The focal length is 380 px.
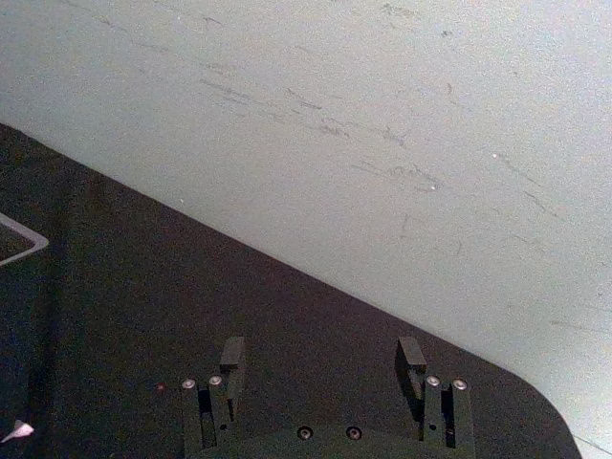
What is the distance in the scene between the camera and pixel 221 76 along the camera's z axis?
40.3cm

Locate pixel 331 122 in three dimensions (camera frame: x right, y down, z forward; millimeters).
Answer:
(29, -110, 388)

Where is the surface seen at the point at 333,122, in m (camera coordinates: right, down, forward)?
(0.031, -0.110, 0.387)

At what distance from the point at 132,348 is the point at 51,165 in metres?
0.30

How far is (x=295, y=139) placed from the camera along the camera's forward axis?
405 mm

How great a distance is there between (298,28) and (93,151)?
307mm

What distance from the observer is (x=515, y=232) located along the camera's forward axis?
14.80 inches

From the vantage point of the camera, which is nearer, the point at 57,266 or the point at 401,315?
the point at 57,266

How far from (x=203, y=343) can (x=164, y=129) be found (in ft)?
0.87

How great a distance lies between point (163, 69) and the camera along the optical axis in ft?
1.37

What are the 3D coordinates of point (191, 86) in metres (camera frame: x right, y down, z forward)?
(-0.124, -0.159, 0.416)

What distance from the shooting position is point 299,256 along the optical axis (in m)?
0.45

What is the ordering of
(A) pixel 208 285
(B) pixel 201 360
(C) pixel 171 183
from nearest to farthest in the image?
(B) pixel 201 360, (A) pixel 208 285, (C) pixel 171 183

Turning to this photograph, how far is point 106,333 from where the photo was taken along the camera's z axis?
11.09 inches

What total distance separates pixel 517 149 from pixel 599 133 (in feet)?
0.21

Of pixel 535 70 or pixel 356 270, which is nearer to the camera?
pixel 535 70

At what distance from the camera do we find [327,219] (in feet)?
1.40

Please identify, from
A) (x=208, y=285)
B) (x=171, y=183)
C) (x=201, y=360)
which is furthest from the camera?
(x=171, y=183)

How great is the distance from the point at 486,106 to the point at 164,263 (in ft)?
1.11

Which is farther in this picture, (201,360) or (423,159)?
(423,159)

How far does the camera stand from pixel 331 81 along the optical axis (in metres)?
0.37

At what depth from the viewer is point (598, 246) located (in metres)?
0.36
